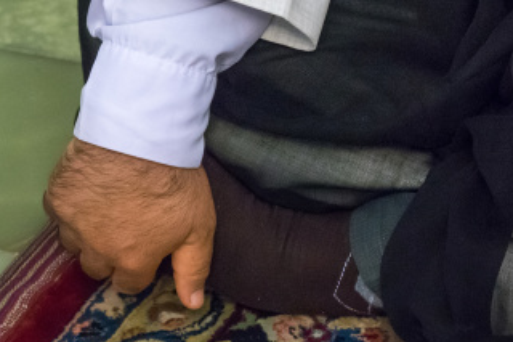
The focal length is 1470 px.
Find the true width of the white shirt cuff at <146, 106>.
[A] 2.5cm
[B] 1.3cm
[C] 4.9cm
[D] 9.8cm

D

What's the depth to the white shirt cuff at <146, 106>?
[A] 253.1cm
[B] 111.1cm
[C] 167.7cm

B

